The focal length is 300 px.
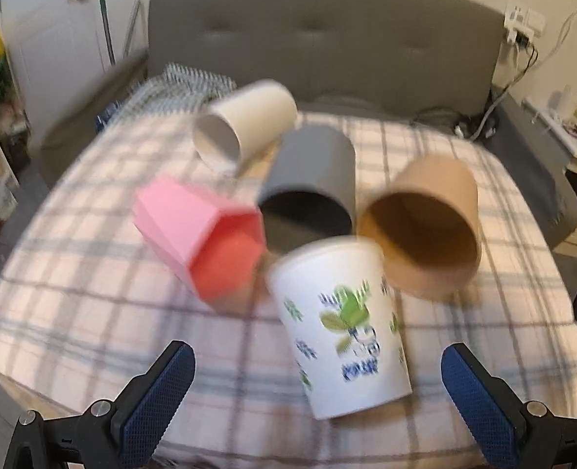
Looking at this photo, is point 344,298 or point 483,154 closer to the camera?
point 344,298

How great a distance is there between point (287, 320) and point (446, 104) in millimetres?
935

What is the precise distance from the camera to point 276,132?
300 millimetres

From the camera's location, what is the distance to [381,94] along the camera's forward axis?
2.724 ft

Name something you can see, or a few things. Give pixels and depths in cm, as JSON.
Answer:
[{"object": "plaid worktop", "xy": [83, 306], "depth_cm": 19.6}]

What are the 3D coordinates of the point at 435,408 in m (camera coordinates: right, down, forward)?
(0.091, 0.109, 0.150)

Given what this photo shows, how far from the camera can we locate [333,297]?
5.32 inches

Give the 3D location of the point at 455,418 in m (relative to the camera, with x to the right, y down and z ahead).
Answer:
(0.104, 0.116, 0.143)

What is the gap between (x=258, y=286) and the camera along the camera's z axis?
0.21 meters

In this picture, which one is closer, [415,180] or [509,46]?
[415,180]

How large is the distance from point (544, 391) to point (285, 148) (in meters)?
0.28

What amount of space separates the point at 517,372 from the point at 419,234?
0.15 metres

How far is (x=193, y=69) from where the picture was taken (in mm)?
864

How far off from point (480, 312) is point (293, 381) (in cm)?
15.5

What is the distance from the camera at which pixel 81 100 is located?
67.4 cm

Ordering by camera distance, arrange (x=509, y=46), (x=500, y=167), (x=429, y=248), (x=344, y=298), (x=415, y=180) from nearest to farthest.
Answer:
(x=344, y=298)
(x=415, y=180)
(x=429, y=248)
(x=500, y=167)
(x=509, y=46)

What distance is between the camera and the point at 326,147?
0.723 ft

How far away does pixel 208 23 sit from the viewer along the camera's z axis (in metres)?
0.77
